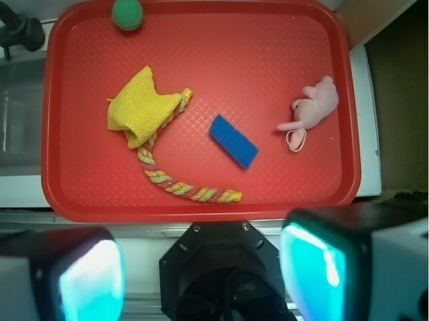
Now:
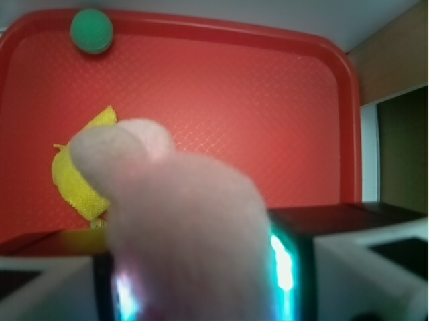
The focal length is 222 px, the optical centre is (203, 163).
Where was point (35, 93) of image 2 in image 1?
[88, 64]
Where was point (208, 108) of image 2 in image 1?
[221, 63]
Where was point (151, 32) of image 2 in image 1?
[171, 10]
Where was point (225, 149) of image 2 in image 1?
[237, 94]
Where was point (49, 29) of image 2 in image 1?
[94, 16]
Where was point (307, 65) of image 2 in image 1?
[300, 23]
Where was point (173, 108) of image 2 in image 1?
[194, 66]
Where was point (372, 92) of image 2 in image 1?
[355, 35]
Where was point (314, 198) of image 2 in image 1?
[316, 131]
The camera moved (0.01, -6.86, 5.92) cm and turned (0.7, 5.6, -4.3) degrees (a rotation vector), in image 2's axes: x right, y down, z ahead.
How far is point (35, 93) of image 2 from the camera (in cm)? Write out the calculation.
Match in image 1: (88, 64)
Lens distortion: too large to triangulate
Depth ≈ 20.7 cm
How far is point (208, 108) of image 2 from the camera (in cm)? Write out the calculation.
Match in image 1: (221, 63)
Lens distortion: small
Corrected for the turn = (221, 63) rotated by (-0.7, -5.6, 4.3) degrees = (207, 68)
Disparity in y = 68 - 108 = -40 px
Pixels from centre = 68 - 163 = -95 px
Depth = (focal length * move down - pixels from centre * move ahead) / disparity = (222 * (-6.86) - (-95) * 5.92) / (-40) = (-1522.92 - (-562.4)) / (-40) = -960.52 / (-40) = 24.0 cm
